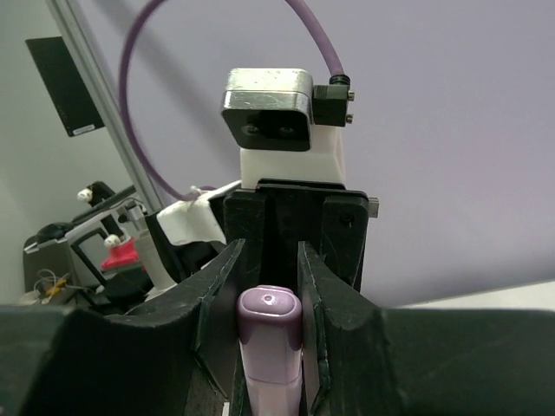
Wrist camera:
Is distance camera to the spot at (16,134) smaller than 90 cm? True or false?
false
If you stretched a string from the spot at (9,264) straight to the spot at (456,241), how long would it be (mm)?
2785 mm
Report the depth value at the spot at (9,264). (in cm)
230.8 cm
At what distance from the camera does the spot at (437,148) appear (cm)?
62.7 cm
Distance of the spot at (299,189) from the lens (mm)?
179 mm
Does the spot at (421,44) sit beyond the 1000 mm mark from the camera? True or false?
false
